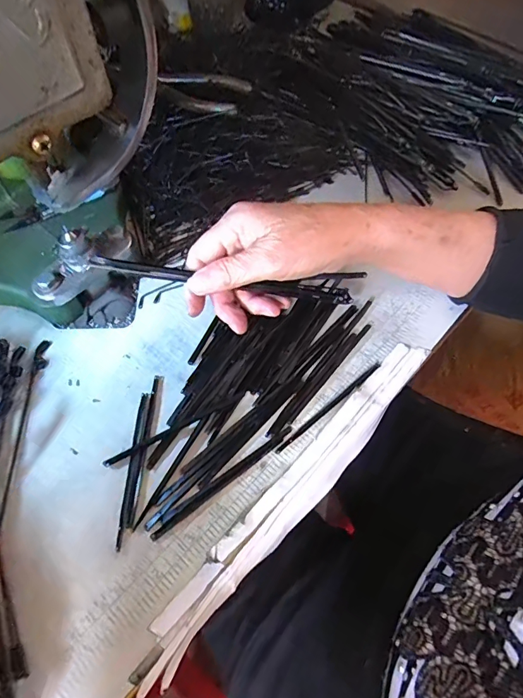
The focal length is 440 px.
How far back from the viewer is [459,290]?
32.2cm

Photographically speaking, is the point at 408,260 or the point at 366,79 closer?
the point at 408,260

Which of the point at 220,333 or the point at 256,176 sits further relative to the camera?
the point at 256,176

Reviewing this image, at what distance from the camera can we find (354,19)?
0.485 meters

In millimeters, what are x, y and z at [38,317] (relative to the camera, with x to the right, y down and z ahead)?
(-170, -24, 332)

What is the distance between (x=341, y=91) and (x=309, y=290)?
0.227 meters

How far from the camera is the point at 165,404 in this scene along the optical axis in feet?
0.981

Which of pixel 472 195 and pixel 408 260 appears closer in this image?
pixel 408 260

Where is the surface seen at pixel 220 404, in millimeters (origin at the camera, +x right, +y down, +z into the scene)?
(-28, 38, 296)

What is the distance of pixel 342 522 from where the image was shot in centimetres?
49.2

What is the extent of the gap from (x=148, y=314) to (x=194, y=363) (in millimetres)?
58

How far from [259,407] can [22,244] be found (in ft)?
0.733

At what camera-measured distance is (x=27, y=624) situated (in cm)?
23.8

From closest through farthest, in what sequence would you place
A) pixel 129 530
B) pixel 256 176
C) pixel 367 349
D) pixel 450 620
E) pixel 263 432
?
pixel 450 620
pixel 129 530
pixel 263 432
pixel 367 349
pixel 256 176

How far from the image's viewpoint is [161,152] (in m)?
0.378

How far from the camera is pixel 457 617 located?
23.1cm

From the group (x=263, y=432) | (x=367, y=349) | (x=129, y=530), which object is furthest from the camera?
(x=367, y=349)

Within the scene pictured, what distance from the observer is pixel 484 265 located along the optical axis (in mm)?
302

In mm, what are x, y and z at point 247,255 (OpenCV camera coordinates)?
(-9, -59, 273)

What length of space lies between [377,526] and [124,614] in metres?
0.324

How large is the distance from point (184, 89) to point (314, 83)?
126 millimetres

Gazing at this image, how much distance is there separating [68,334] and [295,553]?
0.992ft

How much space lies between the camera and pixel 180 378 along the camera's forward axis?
30.9 cm
